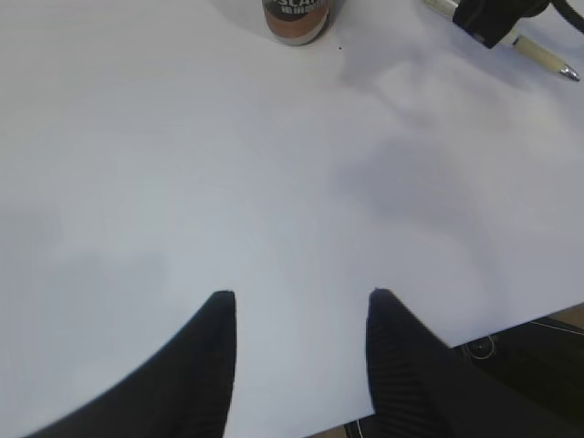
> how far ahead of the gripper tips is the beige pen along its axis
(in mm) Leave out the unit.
291
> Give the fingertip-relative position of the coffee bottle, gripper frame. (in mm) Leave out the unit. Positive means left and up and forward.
(+1, +79, +274)
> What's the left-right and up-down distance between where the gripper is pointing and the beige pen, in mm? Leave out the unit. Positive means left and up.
(-175, +65)
